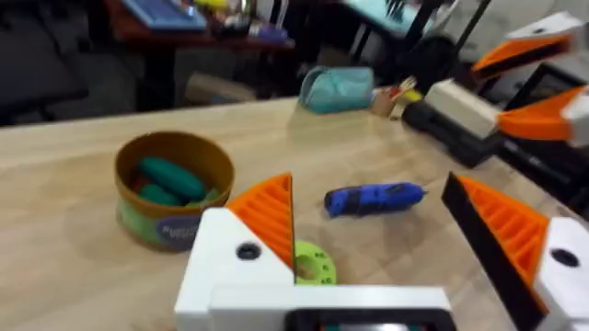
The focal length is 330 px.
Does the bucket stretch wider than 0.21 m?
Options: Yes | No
No
